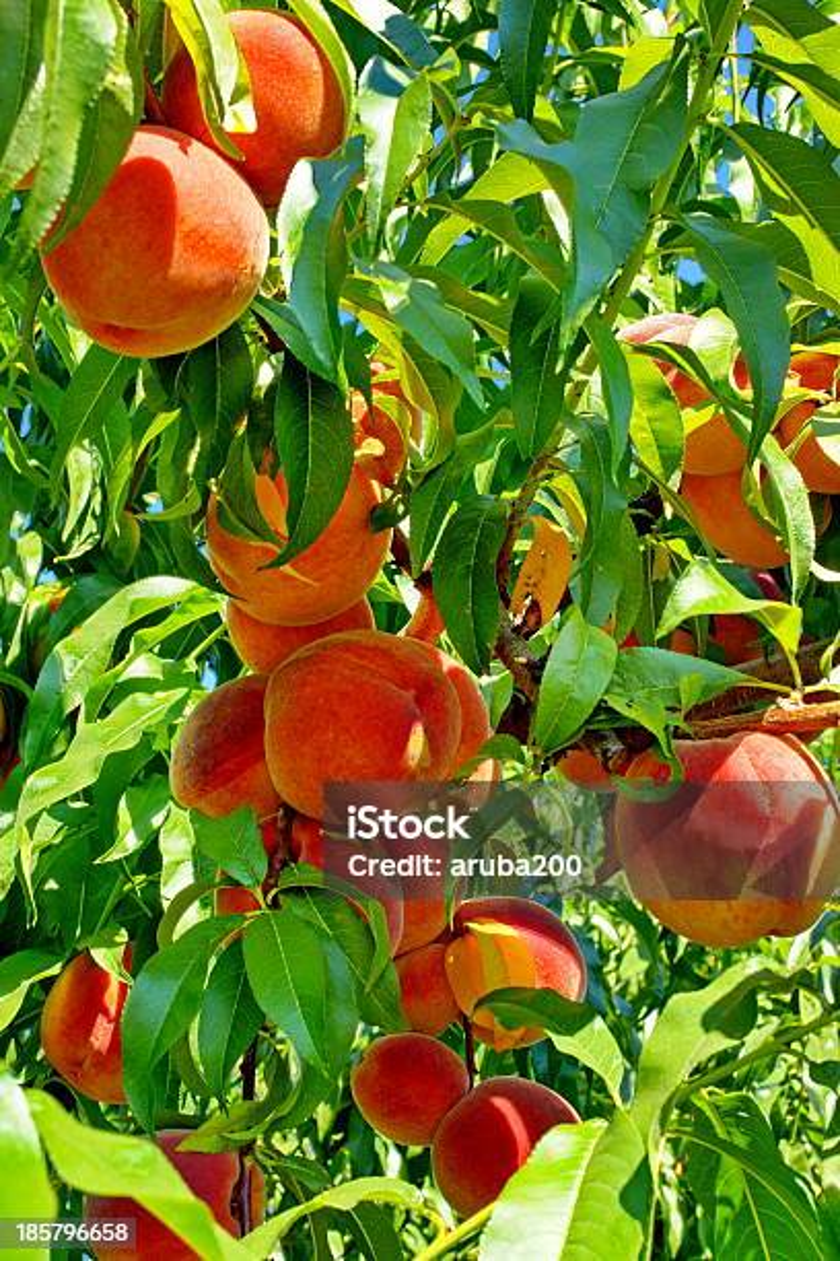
Distance of the green leaf at x=748, y=312 from the lens?
(A) 67 centimeters (B) 97 centimeters (C) 45 centimeters (D) 143 centimeters
Answer:
(B) 97 centimeters
Give the depth of the peach at x=161, y=250 relative to the camera.
(A) 48 centimeters (B) 94 centimeters
Answer:
(B) 94 centimeters
Which one is less deep in the scene, pixel x=204, y=316 or pixel x=361, y=674?
(A) pixel x=204, y=316 (B) pixel x=361, y=674
Answer:
(A) pixel x=204, y=316
Give the depth of pixel x=793, y=62 relative to the camera.
(A) 104 centimeters (B) 330 centimeters (C) 58 centimeters (D) 185 centimeters
Answer:
(A) 104 centimeters
distance from the green leaf at x=748, y=312 to the peach at x=161, y=250?
(A) 22 centimeters (B) 15 centimeters (C) 10 centimeters
Answer:
(A) 22 centimeters
Tell me the distance from the viewpoint to pixel x=721, y=841.
(A) 75 centimeters (B) 117 centimeters
Answer:
(B) 117 centimeters
I want to know how far pixel x=721, y=841 is from pixel x=361, y=674.
(A) 28 centimeters (B) 18 centimeters (C) 68 centimeters (D) 44 centimeters
Answer:
(B) 18 centimeters
